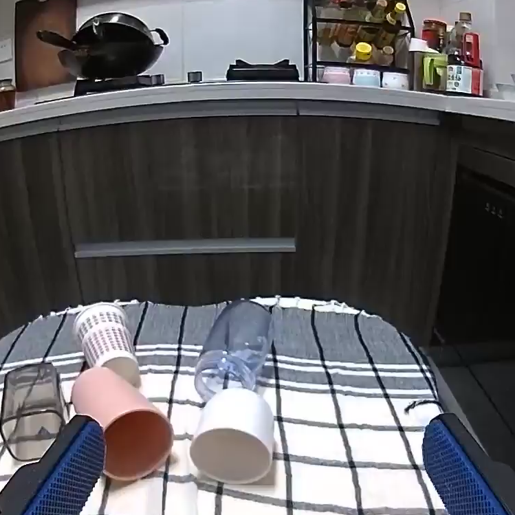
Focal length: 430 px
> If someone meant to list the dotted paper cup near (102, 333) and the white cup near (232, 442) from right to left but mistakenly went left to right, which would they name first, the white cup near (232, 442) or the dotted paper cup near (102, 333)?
the dotted paper cup
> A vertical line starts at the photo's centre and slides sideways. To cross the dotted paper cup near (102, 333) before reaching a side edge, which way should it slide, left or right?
left
